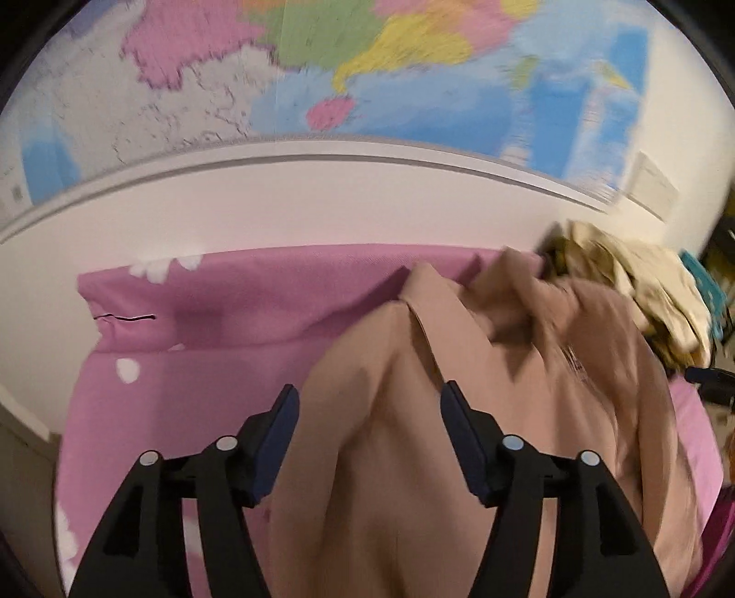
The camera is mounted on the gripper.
**Question:** Which is farther from the spot the photo was taken from, the spot at column 522, row 499 or the spot at column 153, row 388?
**Answer:** spot at column 153, row 388

**Question:** Find out if the spot at column 313, row 251 is farther than 10 centimetres from the camera
**Answer:** yes

**Question:** How far away from the viewer does the spot at column 228, row 397 sit? Report lengths in cm. Number only.
**Answer:** 16.9

**Question:** How far from the camera would you say the spot at column 290, row 397 is? Report lengths in cm. Number only.
**Answer:** 9.9

**Question:** Give an estimate of the distance between the spot at column 522, row 499 and the spot at column 228, row 397. Report lengths in cm. Number only.
**Answer:** 18.0

